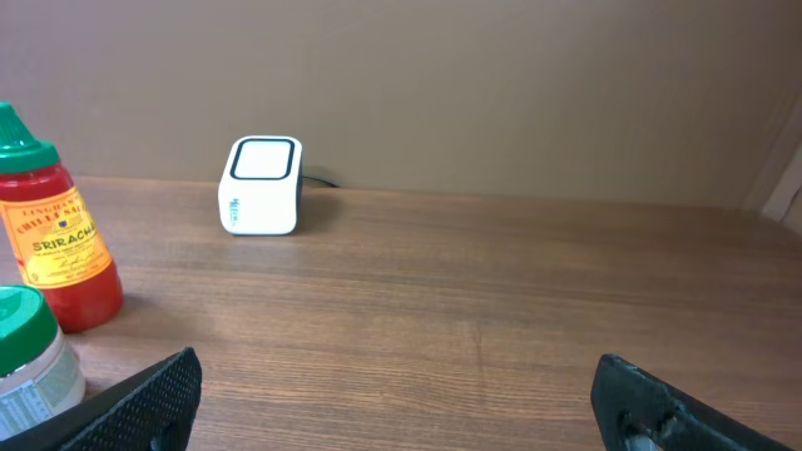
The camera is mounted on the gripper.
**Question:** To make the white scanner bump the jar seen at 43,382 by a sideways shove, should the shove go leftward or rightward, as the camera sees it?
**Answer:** Leftward.

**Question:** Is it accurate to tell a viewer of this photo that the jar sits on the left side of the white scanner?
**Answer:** Yes.

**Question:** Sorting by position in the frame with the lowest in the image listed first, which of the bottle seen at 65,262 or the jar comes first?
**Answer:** The jar.

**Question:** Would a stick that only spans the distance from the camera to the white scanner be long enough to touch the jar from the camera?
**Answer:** Yes.

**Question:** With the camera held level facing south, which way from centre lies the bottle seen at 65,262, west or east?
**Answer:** East.

